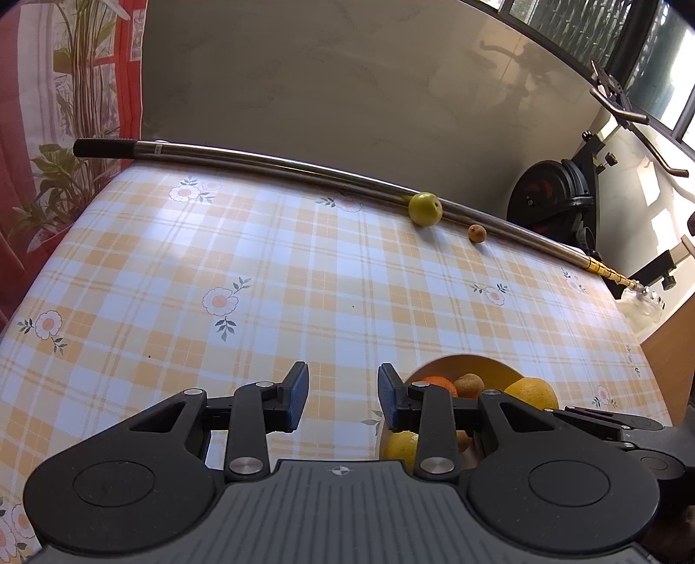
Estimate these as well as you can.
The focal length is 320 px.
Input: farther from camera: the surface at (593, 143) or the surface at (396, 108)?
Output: surface at (396, 108)
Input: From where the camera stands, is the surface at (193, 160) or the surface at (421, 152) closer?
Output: surface at (193, 160)
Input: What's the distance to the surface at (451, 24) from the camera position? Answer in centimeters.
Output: 90.3
